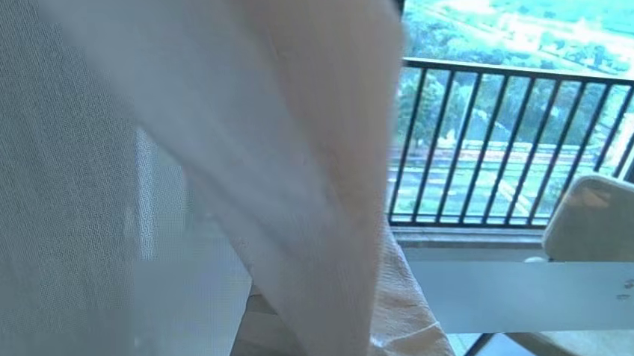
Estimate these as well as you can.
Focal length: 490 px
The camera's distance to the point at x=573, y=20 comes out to 2.0 m.
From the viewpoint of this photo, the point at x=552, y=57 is 2.1 m away.
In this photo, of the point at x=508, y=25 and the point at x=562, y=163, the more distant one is the point at x=562, y=163.
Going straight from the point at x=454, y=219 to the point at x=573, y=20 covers 1.0 m.
